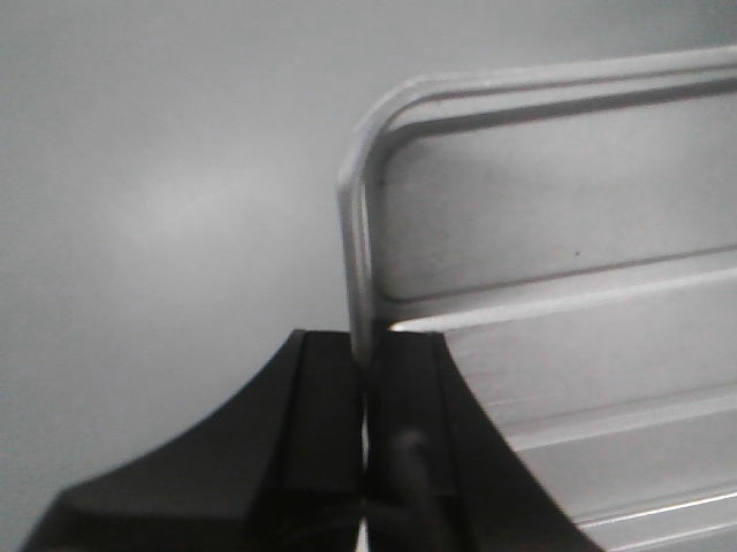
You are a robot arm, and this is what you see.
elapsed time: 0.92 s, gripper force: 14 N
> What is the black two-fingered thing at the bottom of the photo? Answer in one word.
gripper
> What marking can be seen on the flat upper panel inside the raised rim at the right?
a small dark speck
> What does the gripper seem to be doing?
It seems to be gripping the rim of a metal tray.
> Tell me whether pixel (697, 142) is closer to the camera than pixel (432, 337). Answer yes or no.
No.
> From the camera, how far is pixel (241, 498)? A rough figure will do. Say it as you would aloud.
Six centimetres.
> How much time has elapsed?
The elapsed time is 0.92 s.
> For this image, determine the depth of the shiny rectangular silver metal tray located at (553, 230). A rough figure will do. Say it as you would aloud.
Fifteen centimetres.
